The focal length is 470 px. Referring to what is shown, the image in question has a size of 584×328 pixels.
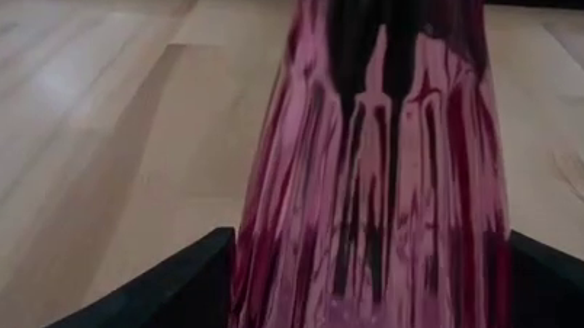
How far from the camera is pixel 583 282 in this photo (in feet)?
0.242

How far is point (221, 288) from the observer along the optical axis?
92 mm

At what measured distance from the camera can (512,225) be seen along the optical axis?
182 mm

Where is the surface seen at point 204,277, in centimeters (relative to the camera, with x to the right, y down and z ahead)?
(-1.5, 2.0, 8.4)

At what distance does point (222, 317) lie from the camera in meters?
0.093

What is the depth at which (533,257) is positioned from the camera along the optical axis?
0.282 ft

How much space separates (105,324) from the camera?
6.5cm

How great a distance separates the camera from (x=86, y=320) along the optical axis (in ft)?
0.220

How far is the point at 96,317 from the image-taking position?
0.067 metres

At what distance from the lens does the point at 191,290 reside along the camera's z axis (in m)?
0.079

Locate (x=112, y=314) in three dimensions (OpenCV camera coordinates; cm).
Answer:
(-2.5, 2.1, 6.8)
